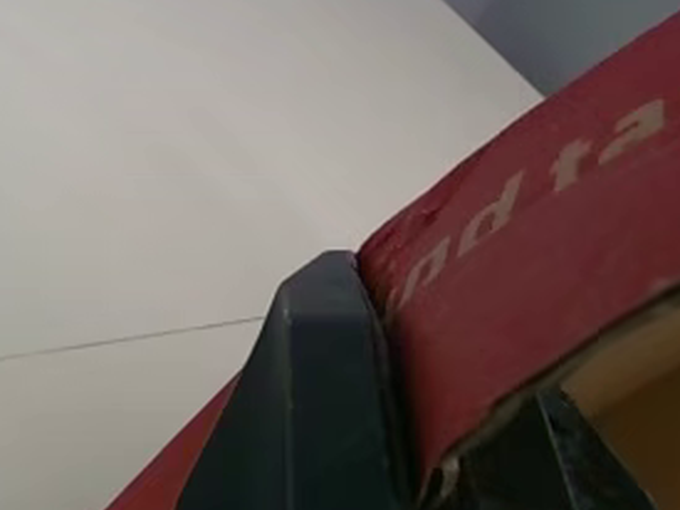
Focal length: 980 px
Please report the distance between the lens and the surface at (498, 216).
Approx. 2.9 in.

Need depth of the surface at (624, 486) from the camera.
Approx. 2.7 in.

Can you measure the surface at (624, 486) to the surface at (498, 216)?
Approx. 0.8 in.

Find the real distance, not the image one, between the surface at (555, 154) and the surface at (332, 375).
Approx. 0.9 in.

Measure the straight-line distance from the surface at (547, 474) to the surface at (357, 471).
Approx. 0.5 in.

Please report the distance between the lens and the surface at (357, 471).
Approx. 2.5 in.

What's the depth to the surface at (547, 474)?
Approx. 2.6 in.

